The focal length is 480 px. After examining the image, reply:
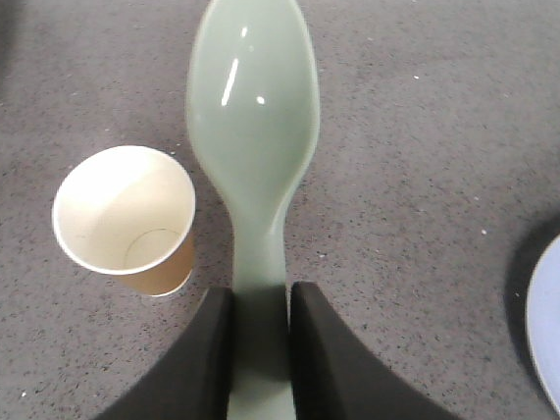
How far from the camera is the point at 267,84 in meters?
0.155

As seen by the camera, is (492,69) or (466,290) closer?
(466,290)

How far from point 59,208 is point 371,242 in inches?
10.27

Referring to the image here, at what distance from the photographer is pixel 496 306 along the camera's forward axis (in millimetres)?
418

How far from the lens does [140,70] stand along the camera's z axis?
50.0 centimetres

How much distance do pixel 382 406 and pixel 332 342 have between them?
2.0 cm

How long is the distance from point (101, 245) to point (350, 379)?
312mm

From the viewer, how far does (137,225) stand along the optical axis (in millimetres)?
407

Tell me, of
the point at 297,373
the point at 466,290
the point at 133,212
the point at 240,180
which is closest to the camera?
the point at 297,373

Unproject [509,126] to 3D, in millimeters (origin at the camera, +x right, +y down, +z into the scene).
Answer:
(229, -84, 494)

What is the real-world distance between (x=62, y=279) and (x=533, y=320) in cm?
38.5

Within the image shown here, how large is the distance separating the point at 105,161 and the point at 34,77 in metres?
0.244

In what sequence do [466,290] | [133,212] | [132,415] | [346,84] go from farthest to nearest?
[346,84], [466,290], [133,212], [132,415]

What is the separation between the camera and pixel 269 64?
0.527 feet

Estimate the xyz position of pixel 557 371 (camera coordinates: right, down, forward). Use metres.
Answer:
(0.212, 0.124, 0.386)

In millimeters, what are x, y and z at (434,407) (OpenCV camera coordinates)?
(22, 28, 71)

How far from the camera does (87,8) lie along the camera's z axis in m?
0.530

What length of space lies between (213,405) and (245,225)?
6.0 centimetres

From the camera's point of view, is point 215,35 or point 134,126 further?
point 134,126

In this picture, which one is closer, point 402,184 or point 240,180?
point 240,180

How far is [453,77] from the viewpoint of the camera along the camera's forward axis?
51.7 centimetres

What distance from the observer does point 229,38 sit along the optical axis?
0.522 ft

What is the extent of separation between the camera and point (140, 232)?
418 millimetres
